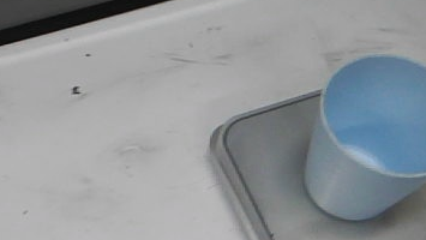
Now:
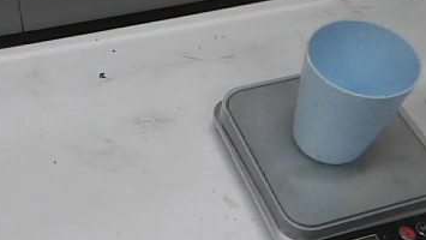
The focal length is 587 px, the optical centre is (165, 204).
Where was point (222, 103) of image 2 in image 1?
[219, 134]
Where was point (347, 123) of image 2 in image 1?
[373, 190]
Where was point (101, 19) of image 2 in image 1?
[72, 12]
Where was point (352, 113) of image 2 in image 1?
[380, 184]
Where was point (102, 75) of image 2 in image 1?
[76, 89]
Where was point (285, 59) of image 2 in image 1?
[293, 55]
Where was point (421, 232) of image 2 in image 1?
out of view
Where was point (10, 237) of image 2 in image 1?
out of view
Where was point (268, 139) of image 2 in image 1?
[274, 187]
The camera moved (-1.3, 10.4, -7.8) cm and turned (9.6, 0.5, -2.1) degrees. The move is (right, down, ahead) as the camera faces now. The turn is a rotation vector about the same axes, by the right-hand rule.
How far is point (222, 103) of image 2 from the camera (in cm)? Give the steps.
Match in image 1: (219, 134)
Lens distortion: small
Corrected for the turn = (219, 134) rotated by (-9.6, -0.5, 2.1) degrees = (214, 235)
Shift in y = 235 - 103 = 132 px
Pixels from centre = 235 - 204 = 31 px
Depth = (focal length * move down - pixels from centre * move ahead) / shift = (587 * 10.4 - 31 * (-7.8)) / 132 = (6104.8 - (-241.8)) / 132 = 6346.6 / 132 = 48.1 cm
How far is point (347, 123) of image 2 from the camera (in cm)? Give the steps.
Match in image 1: (373, 190)
Lens distortion: small
Corrected for the turn = (373, 190) rotated by (-9.6, -0.5, 2.1) degrees = (368, 296)
Shift in y = 296 - 123 = 173 px
Pixels from centre = 296 - 204 = 92 px
Depth = (focal length * move down - pixels from centre * move ahead) / shift = (587 * 10.4 - 92 * (-7.8)) / 173 = (6104.8 - (-717.6)) / 173 = 6822.4 / 173 = 39.4 cm
